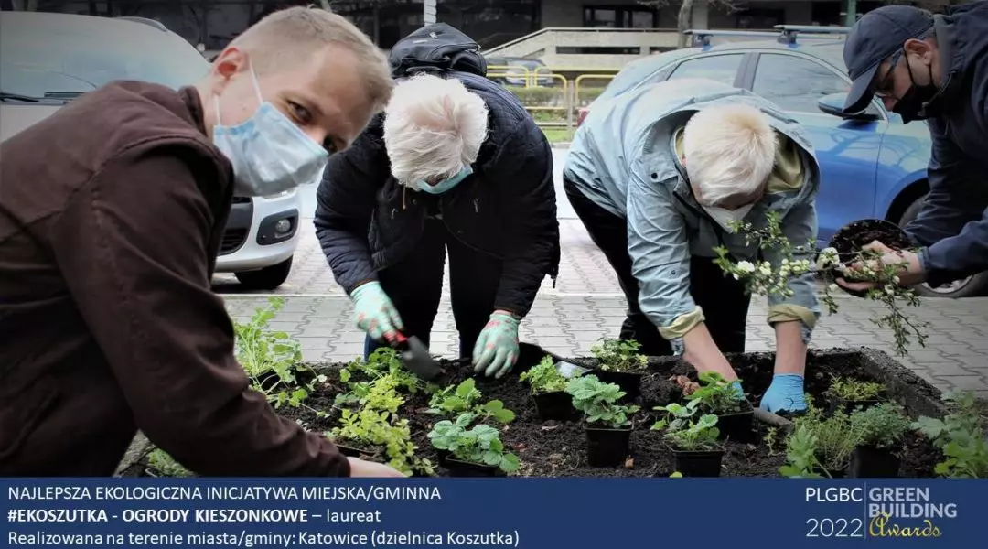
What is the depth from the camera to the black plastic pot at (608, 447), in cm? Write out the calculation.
Opposite edges: (586, 447), (629, 447)
True size across the line of sight ≈ 10.0 cm
Size in the image = 629 − 586 = 43 px
Focal length ≈ 930 px
Depth = focal length × true size ÷ size in the image = 930 × 10.0 ÷ 43 = 216.3 cm
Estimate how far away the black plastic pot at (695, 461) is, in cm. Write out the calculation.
Opposite edges: (673, 462), (722, 462)
True size across the line of sight ≈ 10.6 cm
Size in the image = 722 − 673 = 49 px
Depth = focal length × true size ÷ size in the image = 930 × 10.6 ÷ 49 = 201.2 cm
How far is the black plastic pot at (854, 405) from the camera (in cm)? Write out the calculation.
Opposite edges: (832, 401), (881, 402)
True size across the line of sight ≈ 13.3 cm
Size in the image = √((881 − 832)² + (402 − 401)²) = 49 px
Depth = focal length × true size ÷ size in the image = 930 × 13.3 ÷ 49 = 252.4 cm
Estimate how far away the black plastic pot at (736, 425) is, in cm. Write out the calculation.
Opposite edges: (742, 401), (742, 443)
True size across the line of sight ≈ 10.4 cm
Size in the image = 443 − 401 = 42 px
Depth = focal length × true size ÷ size in the image = 930 × 10.4 ÷ 42 = 230.3 cm
